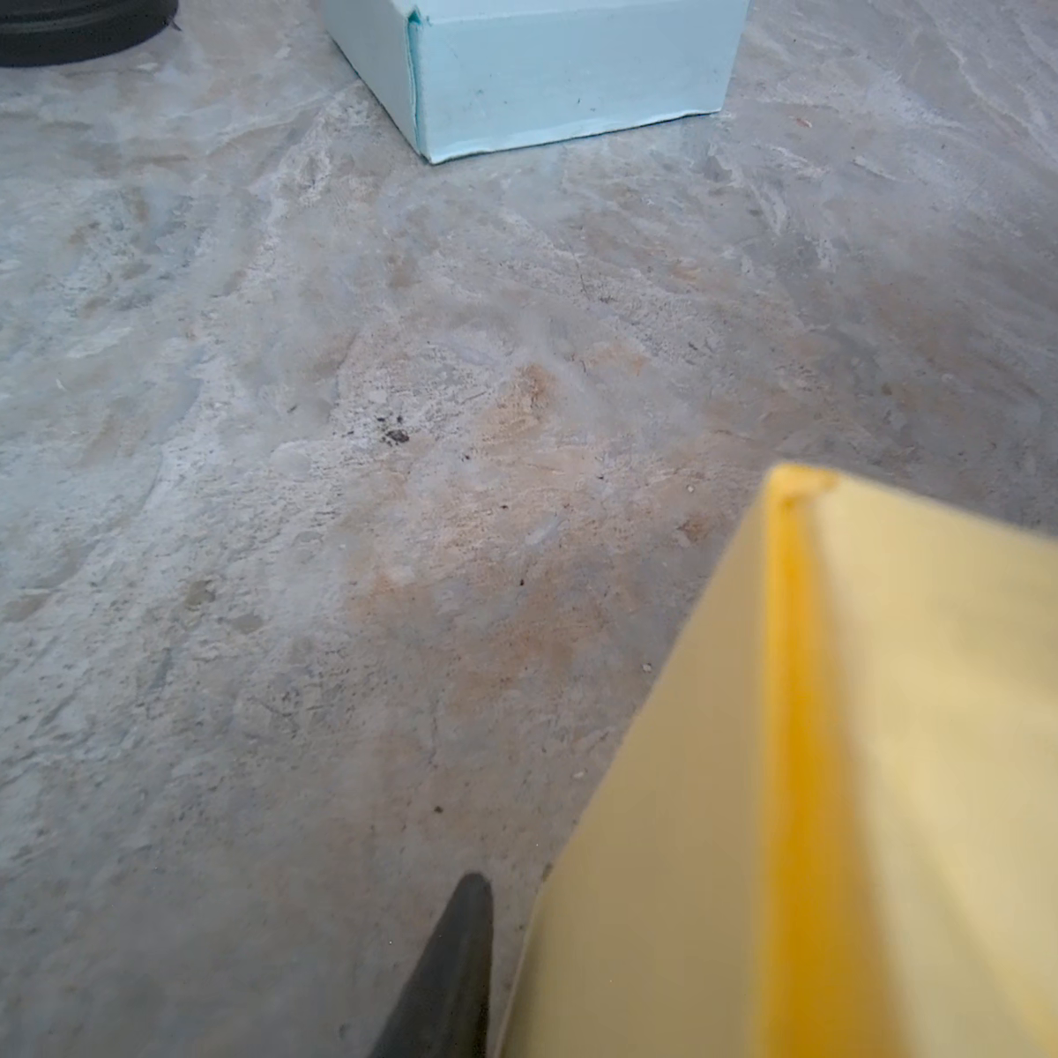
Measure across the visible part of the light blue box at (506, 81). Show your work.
Real size ≈ 15.9 cm
Edges: (365, 81), (727, 81)
Size in pixels = 727 - 365 = 362 px
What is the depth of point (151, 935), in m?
0.103
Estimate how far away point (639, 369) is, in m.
0.189
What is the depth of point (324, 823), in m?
0.115
